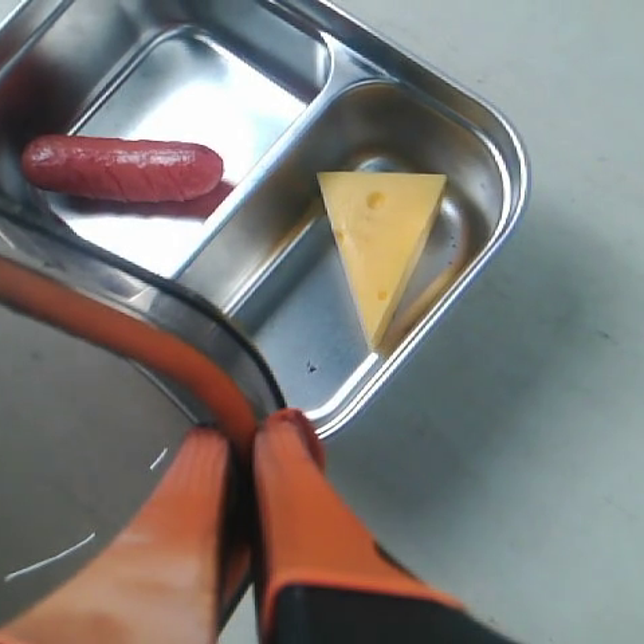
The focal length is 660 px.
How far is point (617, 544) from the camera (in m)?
0.24
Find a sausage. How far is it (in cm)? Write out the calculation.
Position in the image: (121, 168)
Edges: (21, 164), (222, 176)
Size in the image = sqrt((222 - 21)^2 + (176 - 164)^2) = 201 px
Actual size ≈ 9.4 cm
Depth = focal length * actual size / size in the image = 660 * 9.4 / 201 = 30.9 cm
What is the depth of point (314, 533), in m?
0.08
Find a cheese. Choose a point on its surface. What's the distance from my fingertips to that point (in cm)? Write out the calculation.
Where the fingertips would meet: pixel (243, 469), depth ≈ 12.0 cm
Cheese: pixel (380, 227), depth ≈ 25.9 cm
Forward = object depth - fingertip depth = 25.9 - 12.0 = 13.9 cm
Right of the fingertips ≈ 5.3 cm
Down from the fingertips ≈ -5.8 cm
Distance = sqrt(forward^2 + right^2 + down^2) = sqrt(13.9^2 + 5.3^2 + (-5.8)^2) = 16.0 cm
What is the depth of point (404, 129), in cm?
27.3
